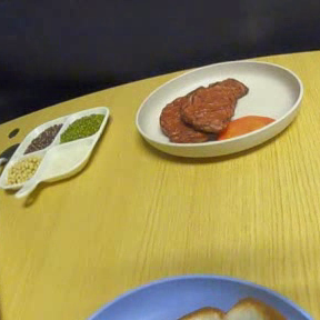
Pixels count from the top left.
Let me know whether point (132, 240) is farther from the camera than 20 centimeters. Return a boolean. True
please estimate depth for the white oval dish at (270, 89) Approximately 44.8 centimeters
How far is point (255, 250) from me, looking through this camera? Approximately 27.0 centimeters
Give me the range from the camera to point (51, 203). Approximately 41.5 centimeters
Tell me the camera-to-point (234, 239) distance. Approximately 28.7 centimeters
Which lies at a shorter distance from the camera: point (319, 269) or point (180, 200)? Point (319, 269)
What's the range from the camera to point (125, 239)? Approximately 32.9 centimeters
